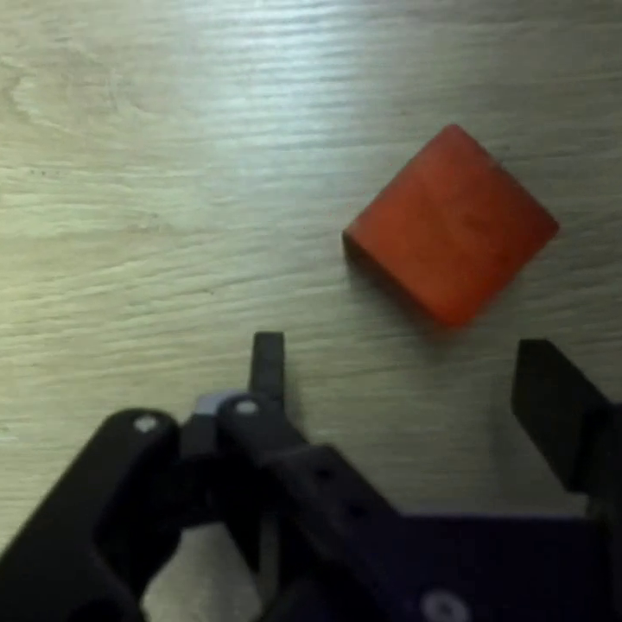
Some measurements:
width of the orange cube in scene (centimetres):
3.9
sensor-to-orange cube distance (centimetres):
16.1
